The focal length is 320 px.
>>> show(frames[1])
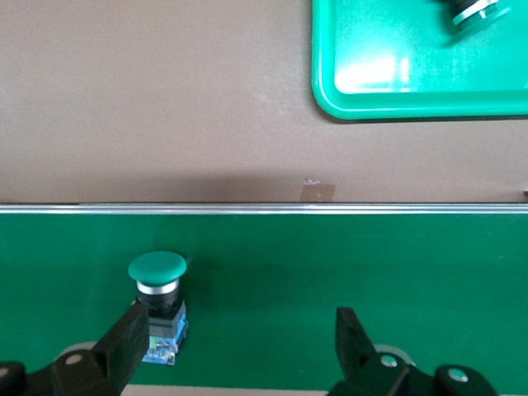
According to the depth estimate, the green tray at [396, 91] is 27cm from the camera.
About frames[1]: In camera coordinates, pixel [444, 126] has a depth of 28cm.
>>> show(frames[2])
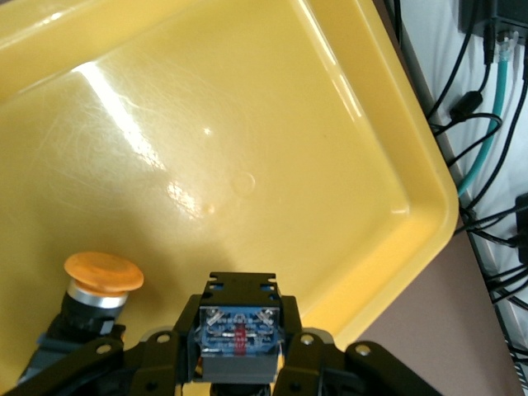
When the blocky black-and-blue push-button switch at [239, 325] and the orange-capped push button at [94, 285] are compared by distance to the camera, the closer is the blocky black-and-blue push-button switch.
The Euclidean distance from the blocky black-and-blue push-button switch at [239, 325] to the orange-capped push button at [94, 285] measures 8cm.
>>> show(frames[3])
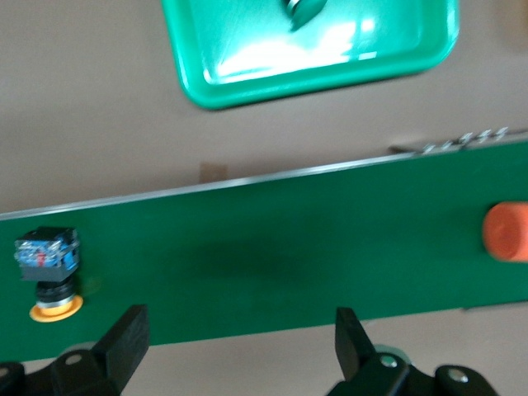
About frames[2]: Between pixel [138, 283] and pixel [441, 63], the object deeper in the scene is pixel [441, 63].
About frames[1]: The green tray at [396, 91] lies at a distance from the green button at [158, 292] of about 25cm.
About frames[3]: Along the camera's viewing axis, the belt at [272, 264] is 29cm out.
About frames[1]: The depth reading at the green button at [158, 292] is 22cm.
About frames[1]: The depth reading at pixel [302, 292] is 24cm.
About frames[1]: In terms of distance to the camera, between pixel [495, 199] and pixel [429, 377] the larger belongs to pixel [495, 199].
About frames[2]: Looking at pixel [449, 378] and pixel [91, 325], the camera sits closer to pixel [91, 325].
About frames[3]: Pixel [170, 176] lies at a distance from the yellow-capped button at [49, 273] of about 14cm.
